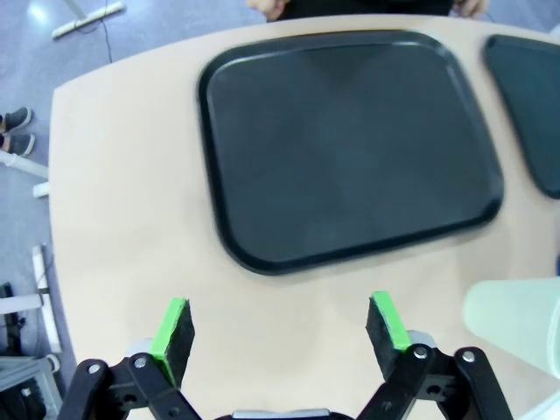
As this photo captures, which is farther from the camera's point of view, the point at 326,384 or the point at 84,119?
the point at 84,119

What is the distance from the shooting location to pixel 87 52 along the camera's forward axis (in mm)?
1324

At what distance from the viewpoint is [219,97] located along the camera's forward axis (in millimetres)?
344

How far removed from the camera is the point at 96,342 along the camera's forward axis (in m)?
0.31

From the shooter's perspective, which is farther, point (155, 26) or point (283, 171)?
point (155, 26)

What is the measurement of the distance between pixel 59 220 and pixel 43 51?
6.046ft

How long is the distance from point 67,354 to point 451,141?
5.324 feet

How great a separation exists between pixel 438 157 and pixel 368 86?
118mm

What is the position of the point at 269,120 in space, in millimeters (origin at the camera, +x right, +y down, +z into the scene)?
(-11, -106, 341)

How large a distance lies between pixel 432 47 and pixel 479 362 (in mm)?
415

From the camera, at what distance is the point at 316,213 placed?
0.33 metres

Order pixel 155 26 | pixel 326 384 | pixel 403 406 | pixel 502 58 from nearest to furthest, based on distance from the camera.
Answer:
1. pixel 403 406
2. pixel 326 384
3. pixel 502 58
4. pixel 155 26

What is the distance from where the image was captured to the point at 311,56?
35.2 centimetres

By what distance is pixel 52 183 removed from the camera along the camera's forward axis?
33.6cm

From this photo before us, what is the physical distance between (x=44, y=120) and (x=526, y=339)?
1.92 m

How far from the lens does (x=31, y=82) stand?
131.9cm

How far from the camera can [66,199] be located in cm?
33.2

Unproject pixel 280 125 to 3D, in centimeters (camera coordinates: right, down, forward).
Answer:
(0.1, -10.0, 34.0)

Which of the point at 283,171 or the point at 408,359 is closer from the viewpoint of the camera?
the point at 408,359

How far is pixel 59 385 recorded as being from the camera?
1.12 metres

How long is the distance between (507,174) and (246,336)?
0.38m

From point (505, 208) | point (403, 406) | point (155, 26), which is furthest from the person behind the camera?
point (155, 26)

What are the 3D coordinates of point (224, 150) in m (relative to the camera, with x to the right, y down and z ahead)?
(-0.060, -0.072, 0.336)
